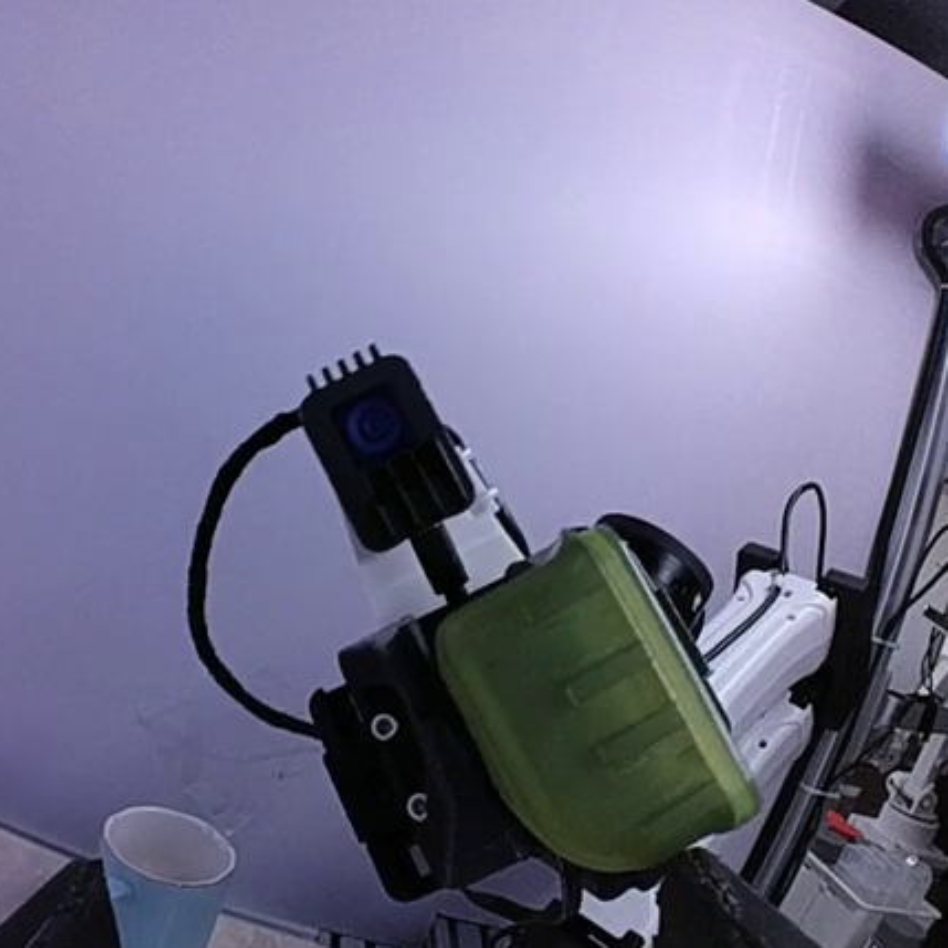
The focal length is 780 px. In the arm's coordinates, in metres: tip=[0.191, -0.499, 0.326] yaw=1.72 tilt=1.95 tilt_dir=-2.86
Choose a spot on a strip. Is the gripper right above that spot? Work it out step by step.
Strip: pixel (597, 701)
Where the gripper would land: (387, 901)
Error right in the image ≈ 0.013 m
Error up in the image ≈ -0.009 m (measured parallel to the ground, though from here the point appears above the landing spot)
Image right, in the arm's axes = (cos(yaw), sin(yaw)) = (cos(1.72), sin(1.72)) = (-0.149, 0.989)
Image up, in the arm's axes = (-sin(yaw), cos(yaw)) = (-0.989, -0.149)
Move = error right · image right + error up · image up = 0.013 · (-0.149, 0.989) + (-0.009) · (-0.989, -0.149) = (0.007, 0.014) m
Target = tip + move = (0.191, -0.499) + (0.007, 0.014) = (0.198, -0.485) m
Length of the move = √(0.007² + 0.014²) = 0.016 m
Lined up (within 0.02 m)? 0.016 < 0.02, so yes
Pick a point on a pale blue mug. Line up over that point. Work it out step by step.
Pale blue mug: pixel (164, 891)
Where the gripper would land: (387, 901)
Error right in the image ≈ -0.068 m
Error up in the image ≈ 0.289 m
Image right, in the arm's axes = (cos(yaw), sin(yaw)) = (cos(1.72), sin(1.72)) = (-0.149, 0.989)
Image up, in the arm's axes = (-sin(yaw), cos(yaw)) = (-0.989, -0.149)
Move = error right · image right + error up · image up = -0.068 · (-0.149, 0.989) + 0.289 · (-0.989, -0.149) = (-0.276, -0.110) m
Target = tip + move = (0.191, -0.499) + (-0.276, -0.110) = (-0.085, -0.609) m
Length of the move = √((-0.276)² + (-0.110)²) = 0.297 m
Lined up before moving (within 0.02 m)? 0.297 ≥ 0.02, so no
